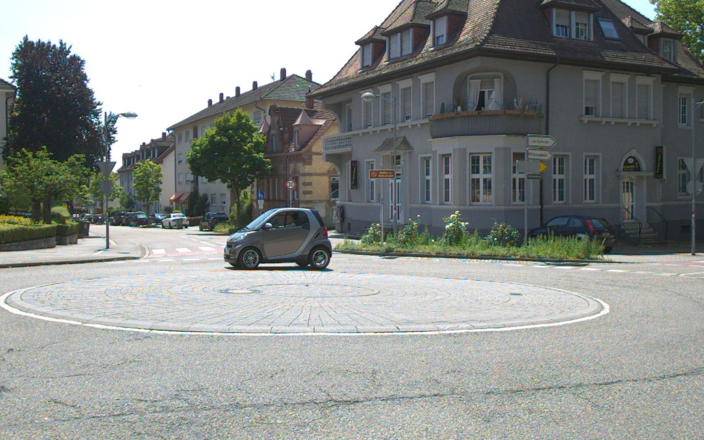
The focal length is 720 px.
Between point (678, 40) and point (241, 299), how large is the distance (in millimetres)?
40243

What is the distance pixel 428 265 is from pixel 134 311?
1238cm

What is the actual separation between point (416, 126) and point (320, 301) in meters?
25.5

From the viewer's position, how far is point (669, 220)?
1553 inches

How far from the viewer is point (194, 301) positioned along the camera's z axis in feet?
35.7

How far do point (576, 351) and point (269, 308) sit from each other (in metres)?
4.36

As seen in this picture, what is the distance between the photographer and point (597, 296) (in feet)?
42.5

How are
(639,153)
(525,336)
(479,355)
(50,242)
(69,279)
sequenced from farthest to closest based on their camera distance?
1. (639,153)
2. (50,242)
3. (69,279)
4. (525,336)
5. (479,355)

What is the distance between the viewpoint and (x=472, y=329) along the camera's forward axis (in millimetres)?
8428

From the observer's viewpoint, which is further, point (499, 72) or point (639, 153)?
point (639, 153)

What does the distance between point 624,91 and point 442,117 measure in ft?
33.3

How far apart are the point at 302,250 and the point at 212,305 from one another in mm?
8111

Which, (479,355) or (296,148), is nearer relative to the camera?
(479,355)

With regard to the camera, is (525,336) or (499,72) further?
(499,72)

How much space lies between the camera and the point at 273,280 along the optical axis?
14.8 meters

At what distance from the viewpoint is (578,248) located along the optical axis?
2336cm

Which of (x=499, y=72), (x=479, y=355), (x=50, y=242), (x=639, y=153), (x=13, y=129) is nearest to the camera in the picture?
(x=479, y=355)

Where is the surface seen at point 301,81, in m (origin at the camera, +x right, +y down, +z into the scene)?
(-5.47, -14.41, 77.65)

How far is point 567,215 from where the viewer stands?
96.4 ft

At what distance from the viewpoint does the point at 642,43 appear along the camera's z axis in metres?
39.9

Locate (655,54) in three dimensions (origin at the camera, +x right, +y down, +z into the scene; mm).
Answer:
(15415, -8028, 36513)

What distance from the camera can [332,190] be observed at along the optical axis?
184ft

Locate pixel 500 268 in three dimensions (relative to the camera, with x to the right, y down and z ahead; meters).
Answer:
(4.11, 1.28, 19.93)
